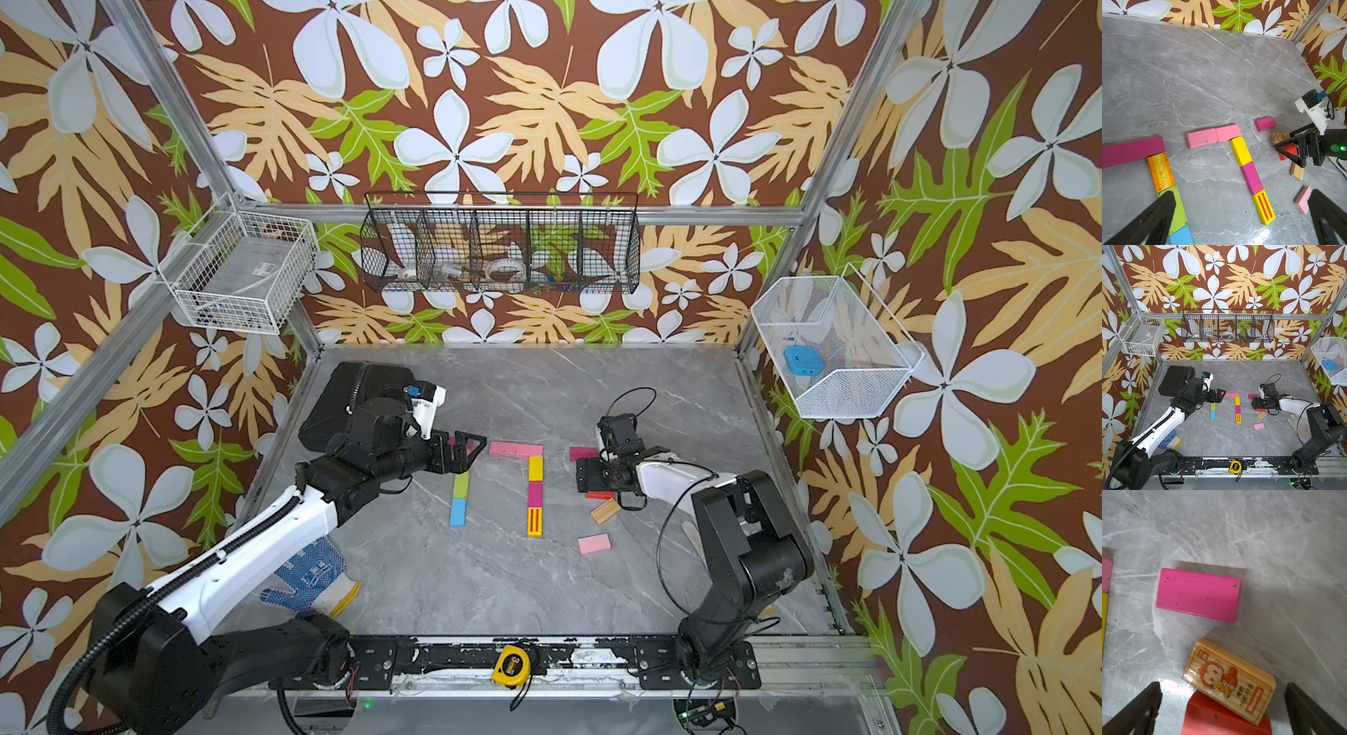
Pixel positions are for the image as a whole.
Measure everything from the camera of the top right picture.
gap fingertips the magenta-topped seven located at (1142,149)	21.8 centimetres
